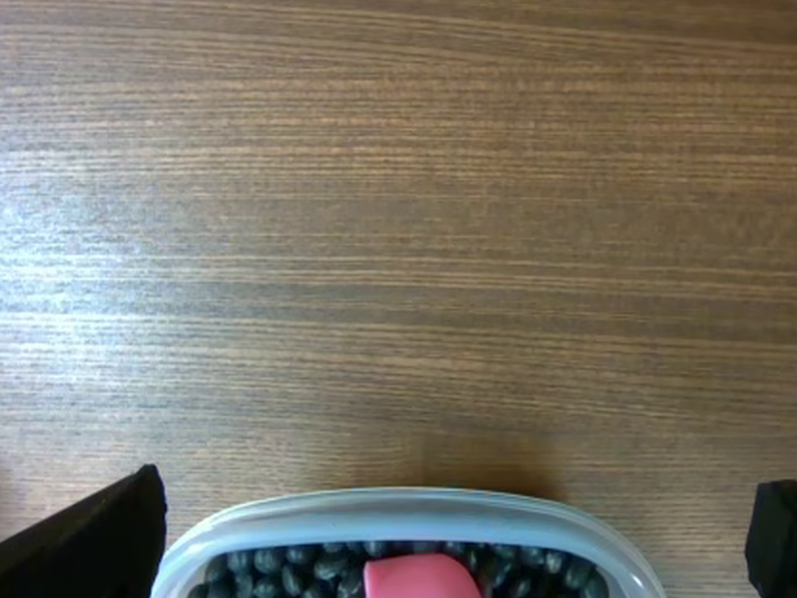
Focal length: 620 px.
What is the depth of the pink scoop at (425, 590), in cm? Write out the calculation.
Actual size ≈ 3.6 cm
Edges: (364, 590), (479, 590)
Apparent size = 479 − 364 = 115 px
Depth = focal length × actual size ÷ apparent size = 620 × 3.6 ÷ 115 = 19.4 cm
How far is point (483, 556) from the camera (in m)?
0.202
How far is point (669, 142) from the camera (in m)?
0.246
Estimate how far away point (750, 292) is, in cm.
24.5
